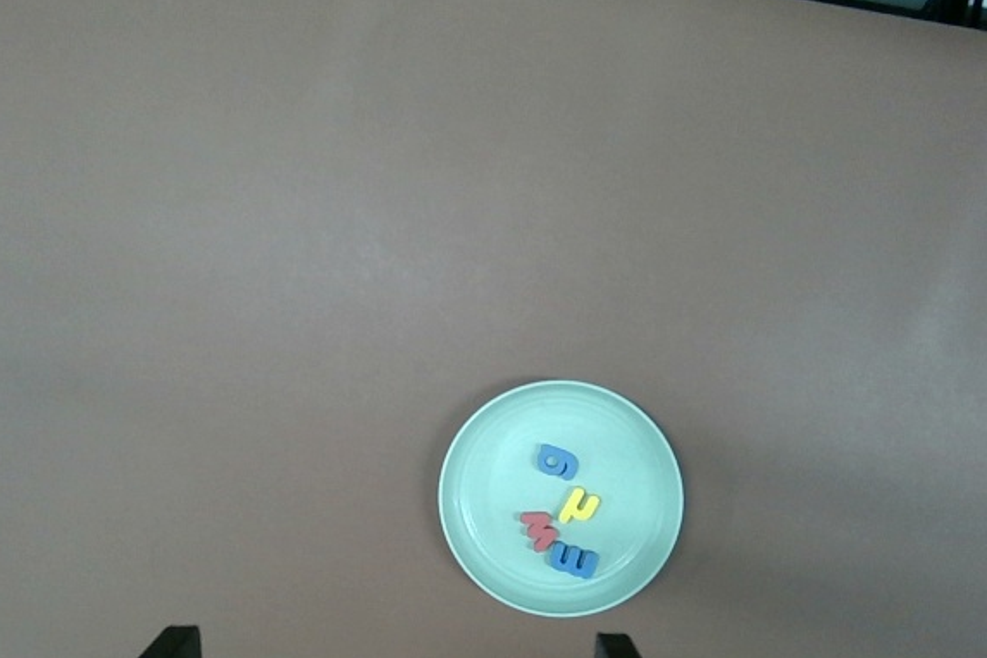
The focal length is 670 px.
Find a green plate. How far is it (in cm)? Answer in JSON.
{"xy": [495, 479], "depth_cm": 57.8}
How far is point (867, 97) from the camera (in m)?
0.52
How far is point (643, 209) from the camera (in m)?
0.55
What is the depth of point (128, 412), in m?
0.62
